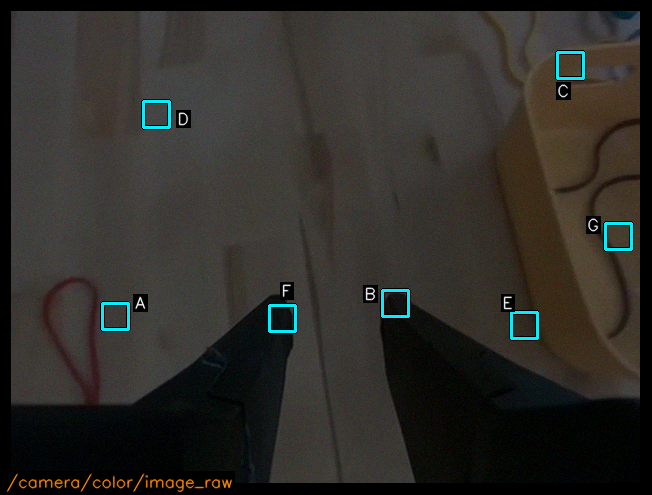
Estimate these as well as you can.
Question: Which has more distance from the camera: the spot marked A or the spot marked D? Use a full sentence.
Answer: Of the pair the spot marked D and the spot marked A, the one farther out is the spot marked D.

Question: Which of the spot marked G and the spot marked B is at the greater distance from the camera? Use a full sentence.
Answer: For the spot marked G versus the spot marked B, the deeper object is the spot marked G.

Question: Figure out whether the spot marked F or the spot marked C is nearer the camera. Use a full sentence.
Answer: Weighing the spot marked C against the spot marked F for camera distance, the nearer is the spot marked F.

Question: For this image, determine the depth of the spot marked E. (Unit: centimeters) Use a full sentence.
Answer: The z-distance from the camera to the spot marked E is 22.4cm.

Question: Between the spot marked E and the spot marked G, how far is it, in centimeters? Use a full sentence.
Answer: A straight line from the spot marked G to the spot marked E would be 7.4cm long.

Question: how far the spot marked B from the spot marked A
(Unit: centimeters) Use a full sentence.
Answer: The estimated distance from the spot marked A to the spot marked B is 17.3cm.

